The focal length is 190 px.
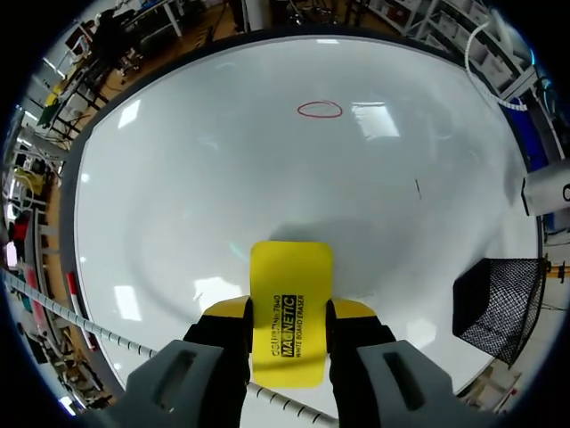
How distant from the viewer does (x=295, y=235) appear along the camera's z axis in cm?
13.4

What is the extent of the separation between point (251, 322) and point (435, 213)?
0.170 meters

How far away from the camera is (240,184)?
0.140 meters

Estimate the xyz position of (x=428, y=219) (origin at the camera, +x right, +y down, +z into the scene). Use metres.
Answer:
(0.122, 0.002, 0.132)

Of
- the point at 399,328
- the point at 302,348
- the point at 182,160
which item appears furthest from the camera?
the point at 182,160

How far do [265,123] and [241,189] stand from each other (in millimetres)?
62

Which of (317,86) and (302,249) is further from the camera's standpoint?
(317,86)

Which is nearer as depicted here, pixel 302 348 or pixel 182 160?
pixel 302 348

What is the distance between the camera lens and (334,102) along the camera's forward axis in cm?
14.8

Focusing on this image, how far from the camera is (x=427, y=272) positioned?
126mm

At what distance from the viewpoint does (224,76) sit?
15.9 cm

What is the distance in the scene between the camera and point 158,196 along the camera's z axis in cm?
14.2

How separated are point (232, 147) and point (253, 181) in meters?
0.038

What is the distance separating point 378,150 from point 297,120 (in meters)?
0.073

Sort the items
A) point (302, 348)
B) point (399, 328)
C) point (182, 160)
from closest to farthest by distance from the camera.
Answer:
point (302, 348) → point (399, 328) → point (182, 160)

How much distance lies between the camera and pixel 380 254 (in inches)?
5.12

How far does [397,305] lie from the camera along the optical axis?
12.4 cm

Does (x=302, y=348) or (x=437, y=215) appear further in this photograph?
(x=437, y=215)

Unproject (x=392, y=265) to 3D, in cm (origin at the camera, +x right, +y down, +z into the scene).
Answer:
(8.1, 3.7, 12.9)

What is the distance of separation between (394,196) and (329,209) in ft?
0.188

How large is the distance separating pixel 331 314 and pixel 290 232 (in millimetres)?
68

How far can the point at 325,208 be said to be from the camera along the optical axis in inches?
5.35

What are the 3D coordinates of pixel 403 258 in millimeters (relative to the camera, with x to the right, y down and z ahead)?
(91, 32, 129)
